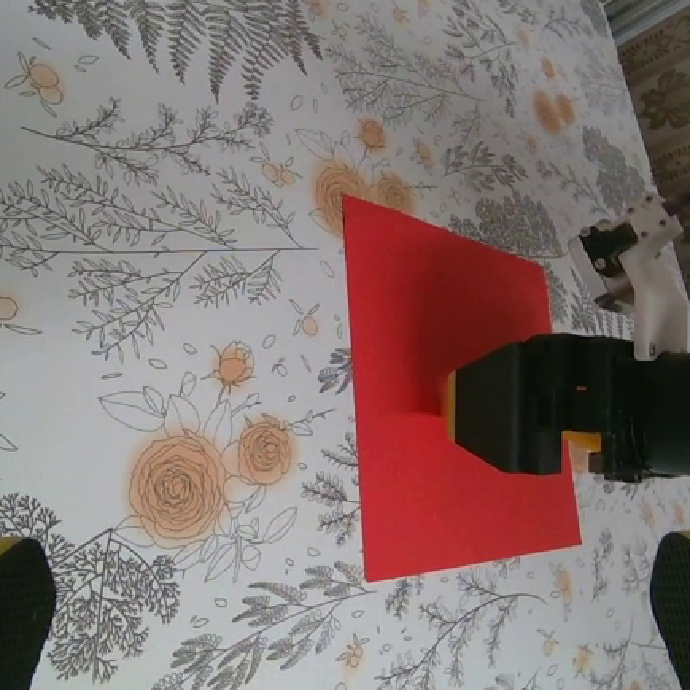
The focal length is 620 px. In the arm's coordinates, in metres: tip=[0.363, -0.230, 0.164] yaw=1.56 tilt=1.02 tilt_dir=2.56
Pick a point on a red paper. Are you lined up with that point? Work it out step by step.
Red paper: pixel (439, 299)
Where the gripper would land if lowered vertically: (47, 565)
Error right in the picture ≈ 0.198 m
Error up in the picture ≈ 0.146 m
Picture right, in the arm's axes = (cos(yaw), sin(yaw)) = (cos(1.56), sin(1.56)) = (0.011, 1.000)
Picture up, in the arm's axes = (-sin(yaw), cos(yaw)) = (-1.000, 0.011)
Move = error right * picture right + error up * picture up = 0.198 * (0.011, 1.000) + 0.146 * (-1.000, 0.011) = (-0.144, 0.200) m
New position = tip + move = (0.363, -0.230) + (-0.144, 0.200) = (0.219, -0.030) m
Distance to move = sqrt((-0.144)^2 + 0.200^2) = 0.246 m
Lined up (within 0.02 m)? 0.246 >= 0.02, so no
